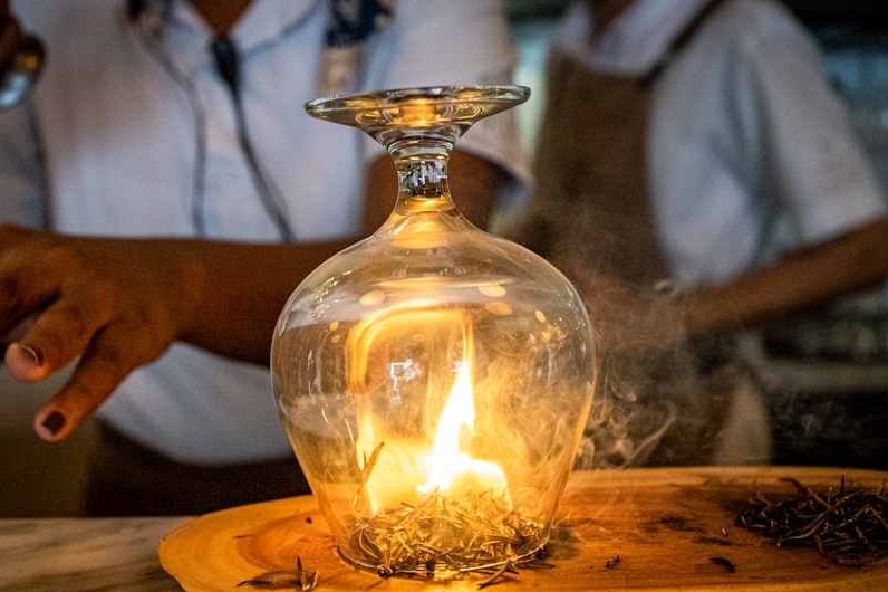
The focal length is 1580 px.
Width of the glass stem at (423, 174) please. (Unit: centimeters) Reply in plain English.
The glass stem at (423, 174) has a width of 1.5 centimeters.

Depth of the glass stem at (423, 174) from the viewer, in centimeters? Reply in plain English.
From the lens, the glass stem at (423, 174) is about 48.8 centimeters away.

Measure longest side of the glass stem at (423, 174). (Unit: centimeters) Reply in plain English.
Along its longest axis, the glass stem at (423, 174) measures 2.3 centimeters.

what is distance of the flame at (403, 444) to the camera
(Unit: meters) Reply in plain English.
The flame at (403, 444) sits 0.493 meters from the camera.

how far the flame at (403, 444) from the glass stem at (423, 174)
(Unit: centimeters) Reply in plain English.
A string stretched from the flame at (403, 444) to the glass stem at (423, 174) would measure 8.4 centimeters.

